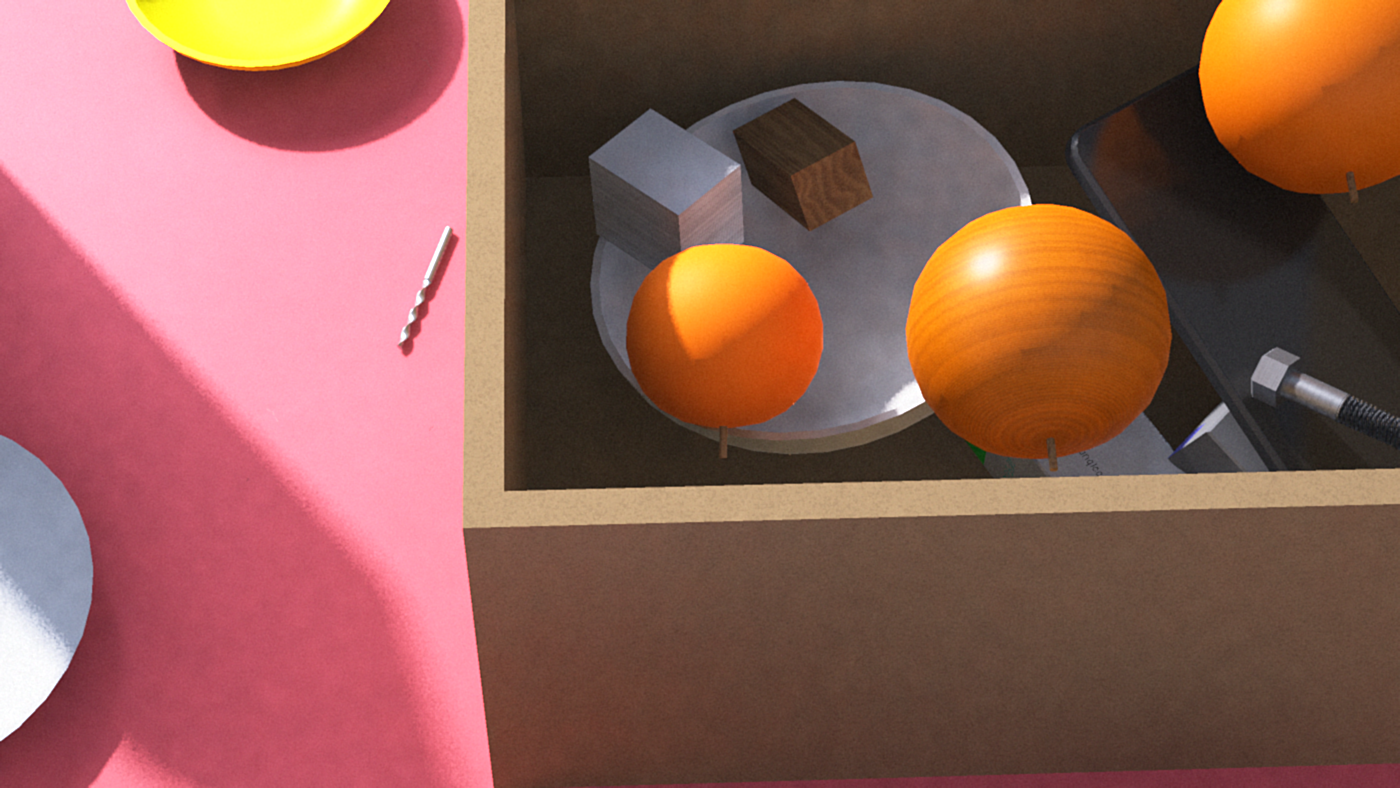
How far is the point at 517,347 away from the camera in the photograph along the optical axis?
0.879m

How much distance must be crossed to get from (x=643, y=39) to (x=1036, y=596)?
0.274m

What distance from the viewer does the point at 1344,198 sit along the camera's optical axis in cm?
101.3

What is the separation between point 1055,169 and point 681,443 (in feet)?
0.614

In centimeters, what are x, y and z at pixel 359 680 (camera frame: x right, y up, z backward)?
(-11.4, -9.6, -90.1)

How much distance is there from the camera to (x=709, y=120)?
948 mm

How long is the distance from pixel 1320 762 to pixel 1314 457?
101 millimetres

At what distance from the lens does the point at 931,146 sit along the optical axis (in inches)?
37.05

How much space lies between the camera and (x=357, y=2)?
105.4 cm

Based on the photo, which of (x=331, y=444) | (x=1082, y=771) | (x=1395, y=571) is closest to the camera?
(x=1395, y=571)

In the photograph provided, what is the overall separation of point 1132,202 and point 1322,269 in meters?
0.071

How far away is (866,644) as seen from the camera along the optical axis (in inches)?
31.67

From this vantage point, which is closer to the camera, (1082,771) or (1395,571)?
(1395,571)

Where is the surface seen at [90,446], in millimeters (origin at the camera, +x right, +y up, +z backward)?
(-215, -18, -950)

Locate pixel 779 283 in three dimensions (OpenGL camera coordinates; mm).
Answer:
(25, 34, -841)

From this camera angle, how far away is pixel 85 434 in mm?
952

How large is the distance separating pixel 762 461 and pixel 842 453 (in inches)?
1.12

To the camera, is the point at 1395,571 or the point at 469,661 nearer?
the point at 1395,571

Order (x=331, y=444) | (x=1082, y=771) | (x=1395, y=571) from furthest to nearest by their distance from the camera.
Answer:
(x=331, y=444), (x=1082, y=771), (x=1395, y=571)

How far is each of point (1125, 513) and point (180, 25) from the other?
0.472m

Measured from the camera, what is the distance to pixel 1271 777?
886mm

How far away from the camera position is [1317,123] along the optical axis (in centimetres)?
85.0

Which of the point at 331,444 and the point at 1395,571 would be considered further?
the point at 331,444
